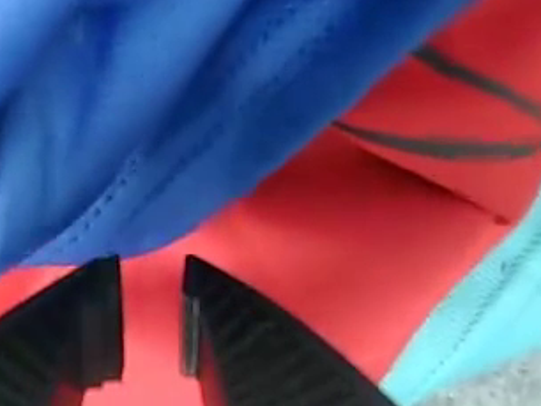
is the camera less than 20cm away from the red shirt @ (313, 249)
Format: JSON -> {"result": true}
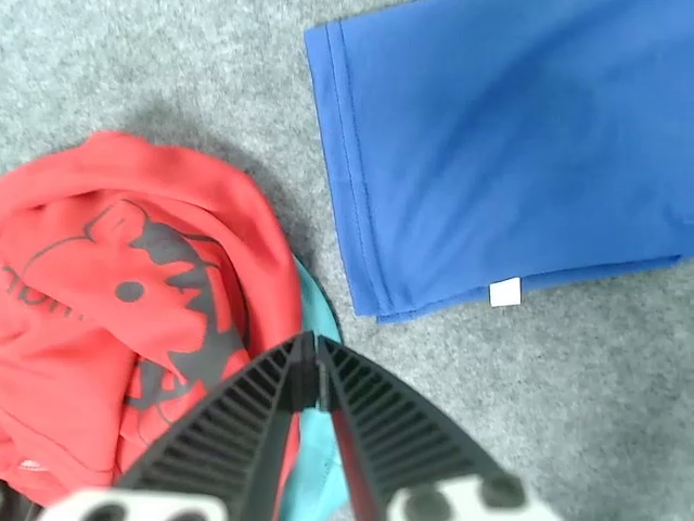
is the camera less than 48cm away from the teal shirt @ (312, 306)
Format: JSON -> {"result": true}
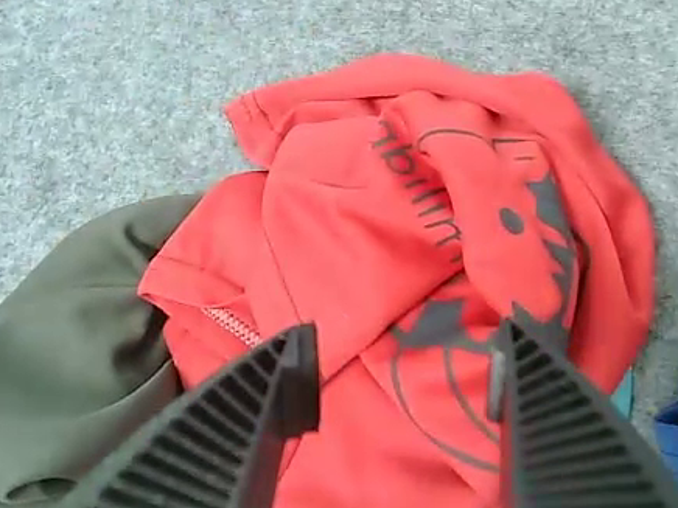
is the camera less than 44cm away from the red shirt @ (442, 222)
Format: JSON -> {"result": true}
